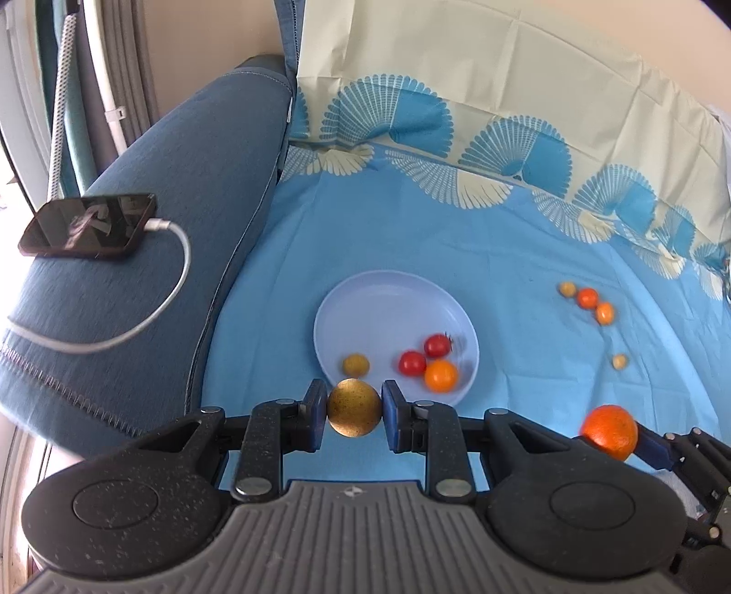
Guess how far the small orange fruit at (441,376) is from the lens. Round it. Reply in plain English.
Along the camera's viewing axis, the small orange fruit at (441,376) is 0.35 m out.
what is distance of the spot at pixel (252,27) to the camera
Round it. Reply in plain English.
The range from the camera to the spot at pixel (252,27) is 0.58 m.
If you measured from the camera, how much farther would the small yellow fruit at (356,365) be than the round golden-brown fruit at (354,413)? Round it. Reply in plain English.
The small yellow fruit at (356,365) is farther from the camera than the round golden-brown fruit at (354,413) by 0.23 m.
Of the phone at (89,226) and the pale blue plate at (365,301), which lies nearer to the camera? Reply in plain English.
Checking the phone at (89,226) against the pale blue plate at (365,301), the one with less depth is the phone.
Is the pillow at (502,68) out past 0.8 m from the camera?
no
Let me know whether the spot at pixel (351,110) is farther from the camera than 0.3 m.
yes
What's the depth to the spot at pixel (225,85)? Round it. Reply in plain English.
From the lens, the spot at pixel (225,85) is about 0.47 m away.
